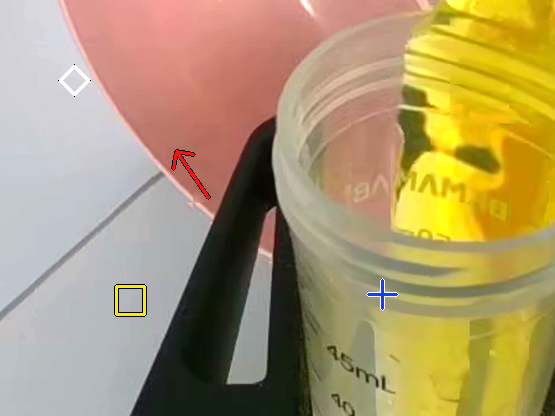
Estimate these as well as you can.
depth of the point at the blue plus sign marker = 8.3 cm
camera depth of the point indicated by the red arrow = 28.2 cm
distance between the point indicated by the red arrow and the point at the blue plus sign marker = 20.6 cm
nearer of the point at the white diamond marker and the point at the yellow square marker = The point at the white diamond marker
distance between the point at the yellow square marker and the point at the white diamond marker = 16.2 cm
